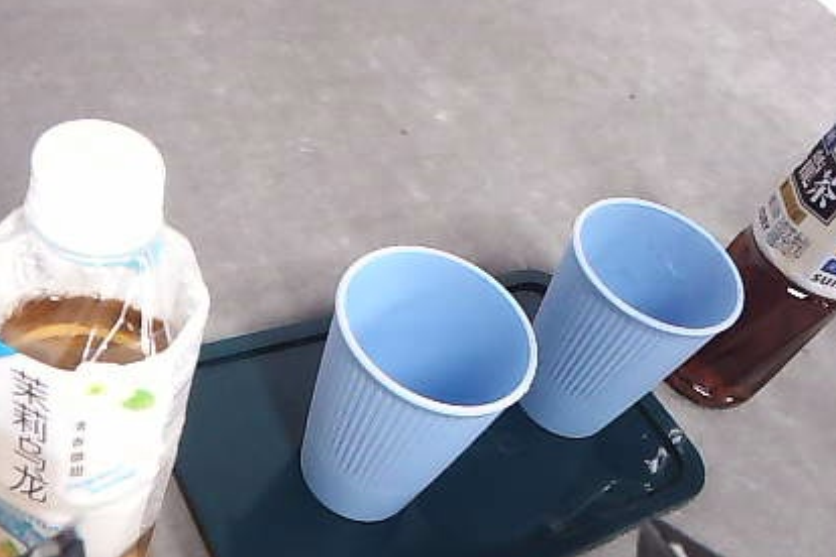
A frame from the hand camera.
To pick up the white cap at pixel x=95, y=194, how wide is it across? Report lengths in centimeters. Just the number.
3.1
Camera distance of the white cap at pixel x=95, y=194? Report lengths in centimeters. Just the number.
22.0
